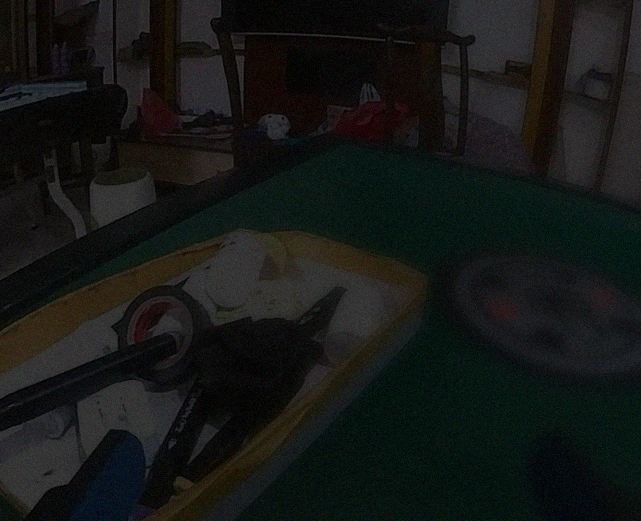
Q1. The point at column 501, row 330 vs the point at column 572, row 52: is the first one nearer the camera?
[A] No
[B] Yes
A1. [B] Yes

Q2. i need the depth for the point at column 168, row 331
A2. 0.3 m

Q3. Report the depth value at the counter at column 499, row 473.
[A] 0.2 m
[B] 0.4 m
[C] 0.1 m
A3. [A] 0.2 m

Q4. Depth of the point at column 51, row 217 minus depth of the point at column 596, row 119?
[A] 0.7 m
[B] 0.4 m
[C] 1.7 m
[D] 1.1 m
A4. [B] 0.4 m

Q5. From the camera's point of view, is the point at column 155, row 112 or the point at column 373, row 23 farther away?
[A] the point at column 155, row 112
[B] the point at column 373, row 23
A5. [A] the point at column 155, row 112

